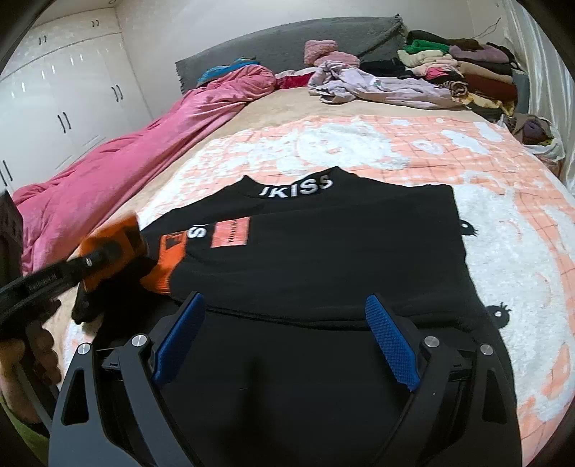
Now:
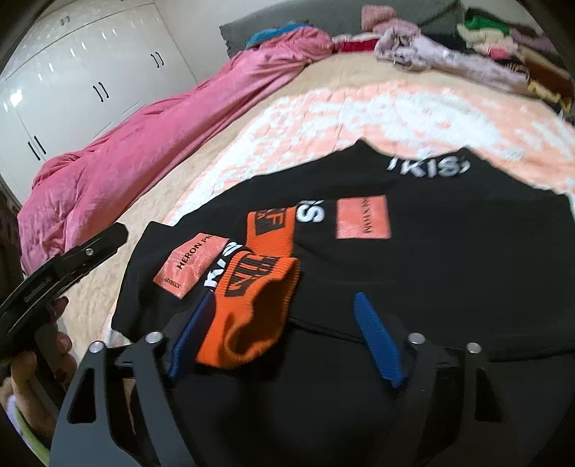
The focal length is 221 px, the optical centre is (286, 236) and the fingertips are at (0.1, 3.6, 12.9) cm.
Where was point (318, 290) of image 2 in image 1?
[197, 280]
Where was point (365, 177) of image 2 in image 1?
[242, 204]
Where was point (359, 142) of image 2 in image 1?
[245, 177]
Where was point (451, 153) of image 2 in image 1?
[313, 174]
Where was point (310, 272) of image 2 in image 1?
[192, 269]
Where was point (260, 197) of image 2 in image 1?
[172, 224]
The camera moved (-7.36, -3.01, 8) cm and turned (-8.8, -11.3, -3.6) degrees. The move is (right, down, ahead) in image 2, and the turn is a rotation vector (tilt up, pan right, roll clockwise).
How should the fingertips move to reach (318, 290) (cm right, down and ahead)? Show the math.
Same point in image 1: (197, 280)
Lens distortion: too large to triangulate
Depth by eye ≈ 13.8 cm
Right of the camera ≈ 2.1 cm
Down from the camera ≈ 3.5 cm
From the fingertips = (right, down, depth) - fingertips = (2.1, 3.5, 13.8) - (0.1, 3.6, 12.9) = (2.0, -0.1, 0.9) cm
Would the fingertips close on that exact spot? maybe
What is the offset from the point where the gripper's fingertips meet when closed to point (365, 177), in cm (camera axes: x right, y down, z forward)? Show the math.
Same point in image 1: (242, 204)
Lens distortion: too large to triangulate
Depth by eye ≈ 19.3 cm
Right of the camera ≈ 7.5 cm
Down from the camera ≈ -5.5 cm
From the fingertips = (right, down, depth) - fingertips = (7.5, -5.5, 19.3) - (0.1, 3.6, 12.9) = (7.4, -9.1, 6.4) cm
Would the fingertips close on that exact spot? no
